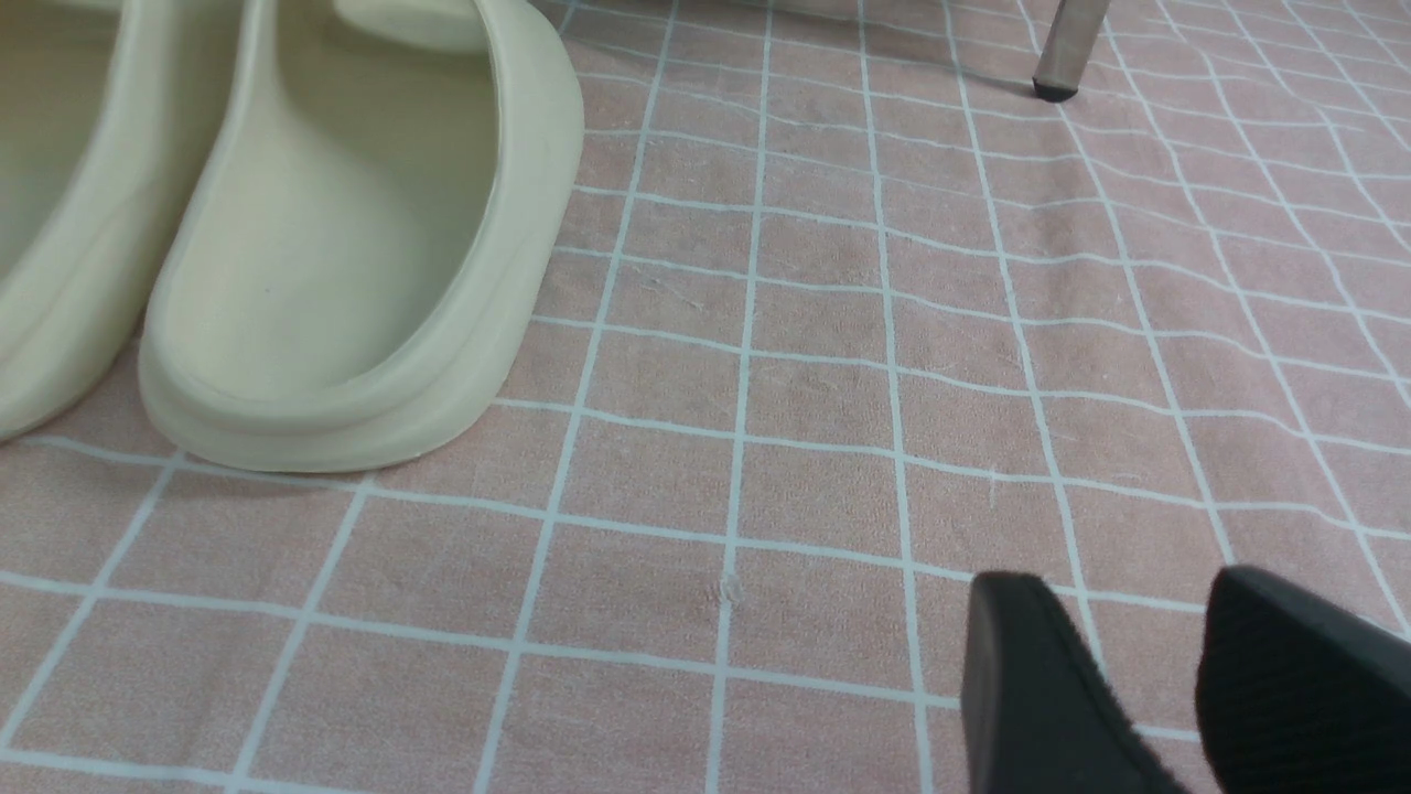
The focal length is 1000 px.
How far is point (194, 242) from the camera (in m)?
0.28
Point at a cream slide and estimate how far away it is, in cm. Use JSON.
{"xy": [352, 244], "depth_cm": 32.3}
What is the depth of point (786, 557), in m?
0.26
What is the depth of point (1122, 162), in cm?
42.2
